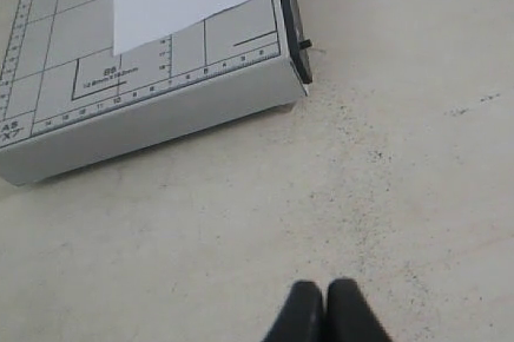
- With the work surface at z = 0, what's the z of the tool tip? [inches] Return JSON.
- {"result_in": 4.6}
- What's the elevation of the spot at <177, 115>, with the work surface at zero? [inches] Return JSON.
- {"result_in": 0.9}
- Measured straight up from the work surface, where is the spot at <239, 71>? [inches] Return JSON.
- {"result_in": 1.4}
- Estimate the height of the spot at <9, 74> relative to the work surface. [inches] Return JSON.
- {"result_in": 1.5}
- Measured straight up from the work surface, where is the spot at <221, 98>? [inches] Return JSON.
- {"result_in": 1.0}
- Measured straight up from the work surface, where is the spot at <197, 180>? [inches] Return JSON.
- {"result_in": 0.0}
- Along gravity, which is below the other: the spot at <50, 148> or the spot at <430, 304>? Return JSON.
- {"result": "spot at <430, 304>"}
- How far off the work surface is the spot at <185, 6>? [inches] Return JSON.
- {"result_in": 1.4}
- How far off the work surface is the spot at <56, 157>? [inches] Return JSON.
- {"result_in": 0.8}
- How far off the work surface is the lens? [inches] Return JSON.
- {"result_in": 9.0}
